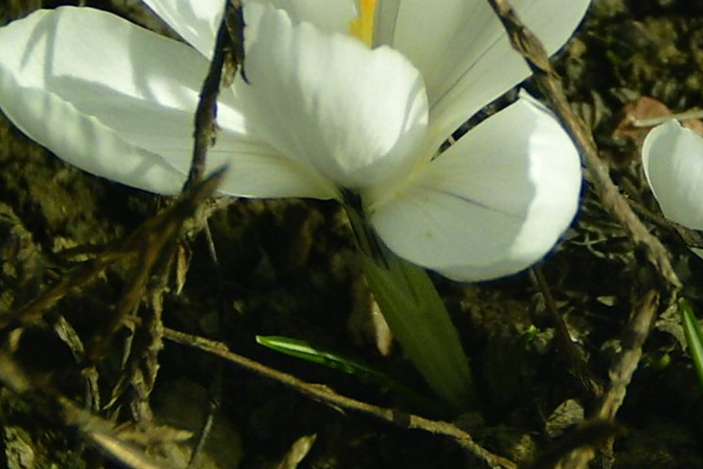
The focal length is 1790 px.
Planning a pinch grasp: is the green sheath at flower base at (x=420, y=325) narrower than the 20 mm finger gap? Reply YES or NO. YES
How far does the green sheath at flower base at (x=420, y=325) lie from the point of view of this shot? Answer in a sentence. The camera is 260 mm from the green sheath at flower base at (x=420, y=325).
The thin brown branch at (x=344, y=401) to the green sheath at flower base at (x=420, y=325), how far? Answer in a sentence. It comes to 21 mm.
